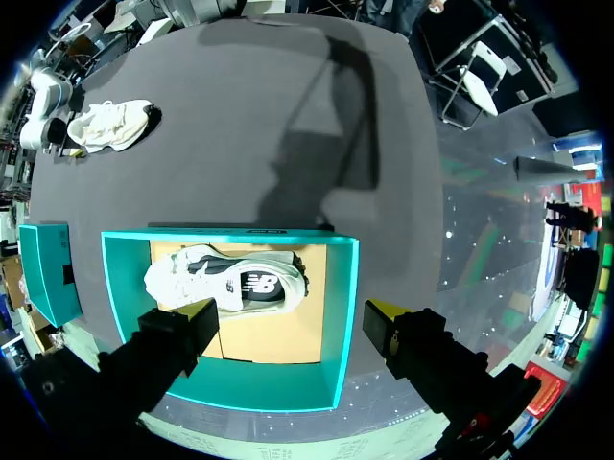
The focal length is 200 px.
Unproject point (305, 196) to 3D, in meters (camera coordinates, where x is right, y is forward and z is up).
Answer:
(0.010, 0.359, 0.057)

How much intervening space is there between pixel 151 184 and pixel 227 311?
303mm

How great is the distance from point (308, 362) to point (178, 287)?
303mm

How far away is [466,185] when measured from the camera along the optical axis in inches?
46.78

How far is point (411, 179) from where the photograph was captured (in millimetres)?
375

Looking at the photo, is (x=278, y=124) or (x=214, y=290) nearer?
(x=214, y=290)

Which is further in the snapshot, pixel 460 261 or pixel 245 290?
pixel 460 261

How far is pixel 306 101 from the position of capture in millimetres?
350

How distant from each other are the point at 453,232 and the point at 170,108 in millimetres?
1670

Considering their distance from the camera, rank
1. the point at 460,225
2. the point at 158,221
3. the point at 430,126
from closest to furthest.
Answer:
the point at 158,221
the point at 430,126
the point at 460,225

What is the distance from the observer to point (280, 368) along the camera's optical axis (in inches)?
13.69

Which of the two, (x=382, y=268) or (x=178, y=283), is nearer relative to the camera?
(x=178, y=283)

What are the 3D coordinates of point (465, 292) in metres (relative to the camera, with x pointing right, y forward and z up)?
(1.380, 1.204, -0.531)

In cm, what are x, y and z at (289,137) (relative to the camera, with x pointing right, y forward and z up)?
(-2.0, 35.2, 17.0)

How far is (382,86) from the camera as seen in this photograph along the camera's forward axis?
0.36 m

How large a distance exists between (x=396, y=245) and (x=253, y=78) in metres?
0.46

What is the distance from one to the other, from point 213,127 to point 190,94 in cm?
12.4

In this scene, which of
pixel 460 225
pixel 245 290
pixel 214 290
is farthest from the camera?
pixel 460 225

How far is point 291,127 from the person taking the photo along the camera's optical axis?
1.151 ft

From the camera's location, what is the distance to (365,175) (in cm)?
36.6

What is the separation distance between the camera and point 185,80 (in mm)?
324

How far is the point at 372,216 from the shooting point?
37.1 centimetres

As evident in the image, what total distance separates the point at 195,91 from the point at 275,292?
449 millimetres
